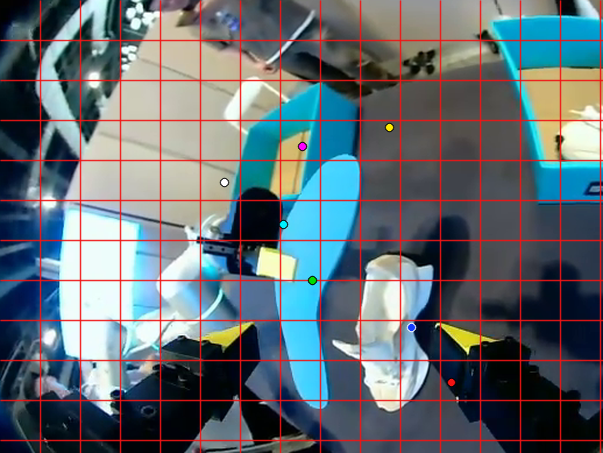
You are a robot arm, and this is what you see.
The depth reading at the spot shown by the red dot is 77 mm.
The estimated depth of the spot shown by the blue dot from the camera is 321 mm.
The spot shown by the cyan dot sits 727 mm from the camera.
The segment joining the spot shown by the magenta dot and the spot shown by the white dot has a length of 1755 mm.
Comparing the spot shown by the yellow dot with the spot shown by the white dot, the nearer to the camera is the spot shown by the yellow dot.
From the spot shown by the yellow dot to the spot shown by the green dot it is 461 mm.
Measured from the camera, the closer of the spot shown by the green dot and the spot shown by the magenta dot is the spot shown by the green dot.
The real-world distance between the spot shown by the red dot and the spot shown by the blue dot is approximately 277 mm.
